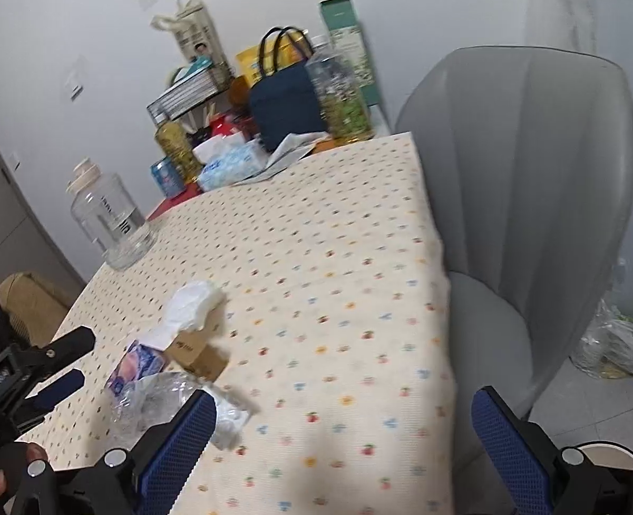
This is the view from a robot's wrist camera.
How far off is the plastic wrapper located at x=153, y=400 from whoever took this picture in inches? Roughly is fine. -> Around 8 inches
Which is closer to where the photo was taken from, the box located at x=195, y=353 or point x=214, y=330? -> The box located at x=195, y=353
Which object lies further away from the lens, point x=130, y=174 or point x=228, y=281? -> Point x=130, y=174
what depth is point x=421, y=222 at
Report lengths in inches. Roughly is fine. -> Around 13 inches
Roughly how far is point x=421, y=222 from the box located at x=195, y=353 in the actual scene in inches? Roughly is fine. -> Around 10 inches
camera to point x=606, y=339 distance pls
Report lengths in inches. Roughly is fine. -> Around 24 inches
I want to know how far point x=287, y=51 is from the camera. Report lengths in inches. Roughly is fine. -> Around 28 inches
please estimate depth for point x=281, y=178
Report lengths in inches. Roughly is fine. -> Around 22 inches
